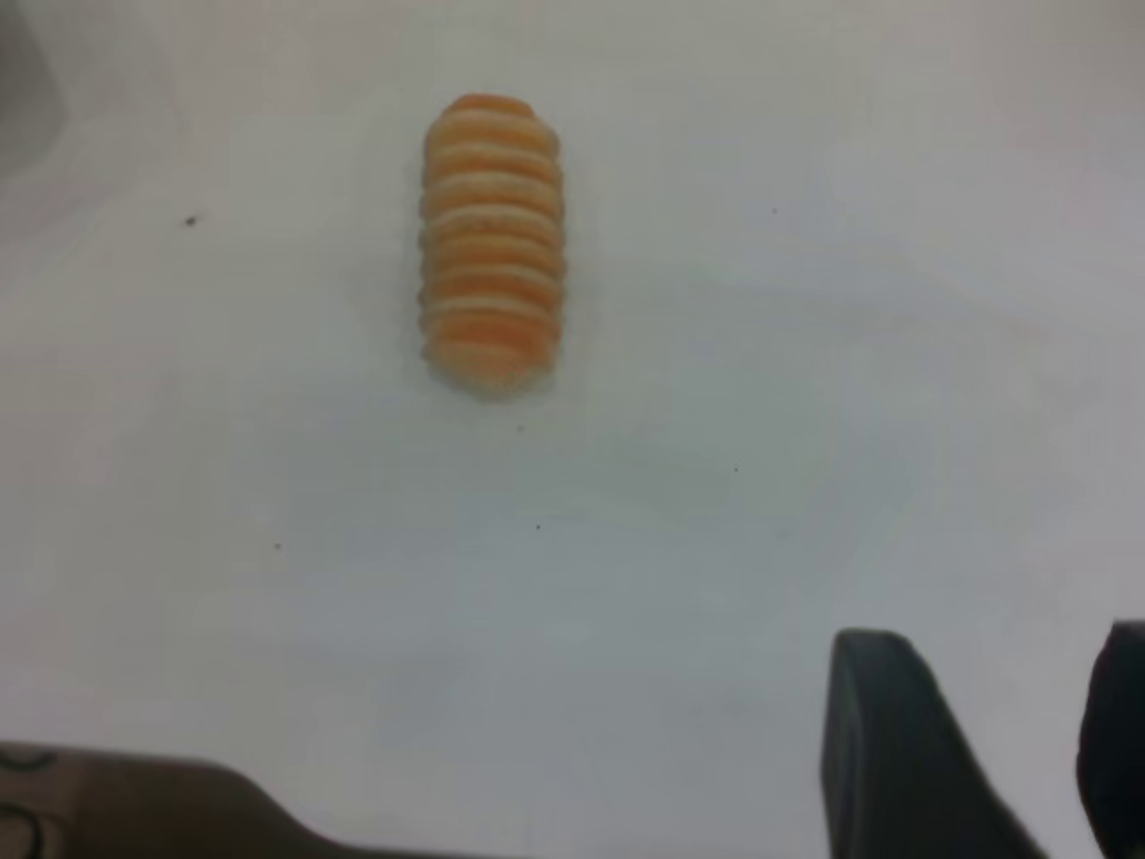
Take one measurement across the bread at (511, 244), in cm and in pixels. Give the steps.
Real span ≈ 6.3 cm
Edges: (419, 244), (564, 244)
Span in the image = 564 - 419 = 145 px
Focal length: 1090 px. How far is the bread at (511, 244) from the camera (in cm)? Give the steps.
Distance from the camera = focal length · real span / span in the image = 1090 · 6.3 / 145 = 47.4 cm
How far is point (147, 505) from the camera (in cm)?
45.0
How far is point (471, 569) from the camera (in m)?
0.439
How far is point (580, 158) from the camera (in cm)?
53.0
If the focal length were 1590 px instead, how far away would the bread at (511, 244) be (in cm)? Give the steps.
Distance from the camera = focal length · real span / span in the image = 1590 · 6.3 / 145 = 69.1 cm
